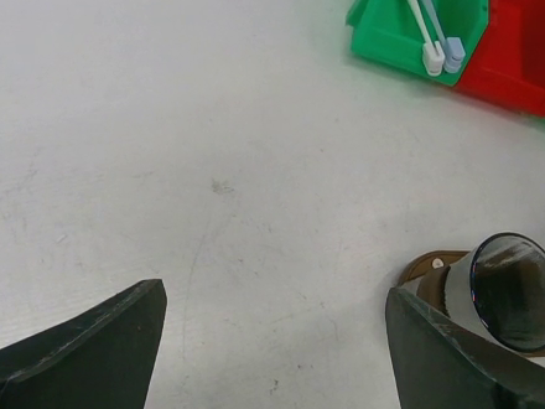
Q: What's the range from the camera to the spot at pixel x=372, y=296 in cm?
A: 43.8 cm
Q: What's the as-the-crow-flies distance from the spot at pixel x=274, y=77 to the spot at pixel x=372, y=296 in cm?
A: 23.0 cm
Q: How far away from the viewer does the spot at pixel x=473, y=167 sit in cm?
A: 52.0 cm
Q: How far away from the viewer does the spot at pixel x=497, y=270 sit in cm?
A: 36.9 cm
